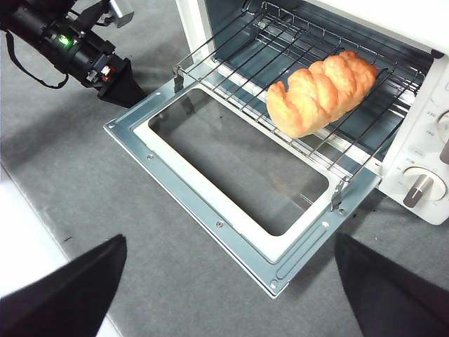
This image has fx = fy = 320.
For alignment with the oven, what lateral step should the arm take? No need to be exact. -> 0.05 m to the right
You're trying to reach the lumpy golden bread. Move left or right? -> right
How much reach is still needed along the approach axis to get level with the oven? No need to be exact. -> 0.24 m
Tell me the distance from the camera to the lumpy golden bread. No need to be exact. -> 0.29 m
